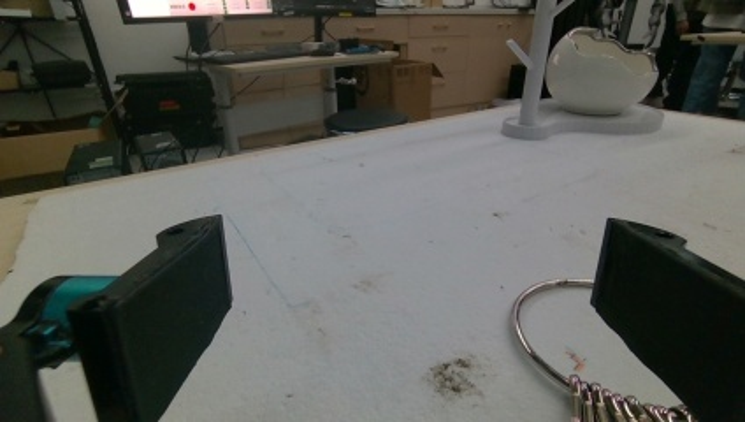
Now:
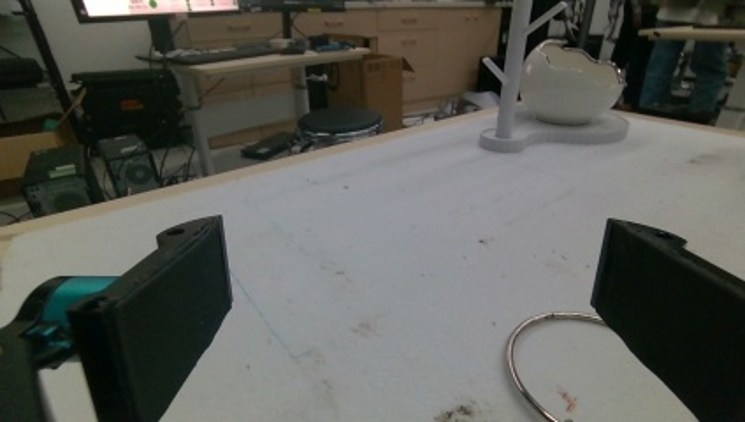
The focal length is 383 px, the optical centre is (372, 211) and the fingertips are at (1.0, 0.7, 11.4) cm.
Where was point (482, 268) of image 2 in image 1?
[494, 238]
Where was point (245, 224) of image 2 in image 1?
[257, 192]
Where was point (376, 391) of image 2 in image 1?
[372, 340]
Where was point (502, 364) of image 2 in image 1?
[506, 323]
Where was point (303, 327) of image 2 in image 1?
[303, 281]
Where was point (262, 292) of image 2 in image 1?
[267, 250]
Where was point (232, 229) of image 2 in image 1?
[246, 197]
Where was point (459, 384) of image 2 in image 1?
[459, 339]
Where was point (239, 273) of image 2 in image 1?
[247, 233]
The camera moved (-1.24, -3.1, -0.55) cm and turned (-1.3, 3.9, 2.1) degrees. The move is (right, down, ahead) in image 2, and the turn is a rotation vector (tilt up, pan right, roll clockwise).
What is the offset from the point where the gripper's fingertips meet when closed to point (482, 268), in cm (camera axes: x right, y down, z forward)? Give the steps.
Match in image 1: (494, 238)
Lens distortion: small
Corrected for the turn = (494, 238) rotated by (1.3, -3.9, -2.1) degrees = (466, 225)
Shift in y = 225 - 268 = -43 px
Pixels from centre = 225 - 211 = 14 px
Depth = (focal length * move down - pixels from centre * move ahead) / shift = (383 * (-3.1) - 14 * (-0.55)) / (-43) = (-1187.3 - (-7.7)) / (-43) = -1179.6 / (-43) = 27.4 cm
Right of the camera = (x - centre x) * depth / focal length = (482 - 372) * 27.4 / 383 = 7.9 cm
Down from the camera = (y - centre y) * depth / focal length = (268 - 211) * 27.4 / 383 = 4.1 cm
From the fingertips = (right, down, depth) - fingertips = (7.9, 4.1, 27.4) - (1.0, 0.7, 11.4) = (6.9, 3.4, 16.0) cm
Would closing now pinch that exact spot? no
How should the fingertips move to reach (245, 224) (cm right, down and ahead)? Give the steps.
Match in image 1: (257, 192)
Lens distortion: small
Corrected for the turn = (257, 192) rotated by (1.3, -3.9, -2.1) degrees = (227, 188)
Shift in y = 188 - 224 = -36 px
Pixels from centre = 188 - 211 = -23 px
Depth = (focal length * move down - pixels from centre * move ahead) / shift = (383 * (-3.1) - (-23) * (-0.55)) / (-36) = (-1187.3 - 12.65) / (-36) = -1199.95 / (-36) = 33.3 cm
Right of the camera = (x - centre x) * depth / focal length = (245 - 372) * 33.3 / 383 = -11.0 cm
Down from the camera = (y - centre y) * depth / focal length = (224 - 211) * 33.3 / 383 = 1.1 cm
From the fingertips = (right, down, depth) - fingertips = (-11.0, 1.1, 33.3) - (1.0, 0.7, 11.4) = (-12.0, 0.4, 21.9) cm
Would closing now pinch that exact spot? no
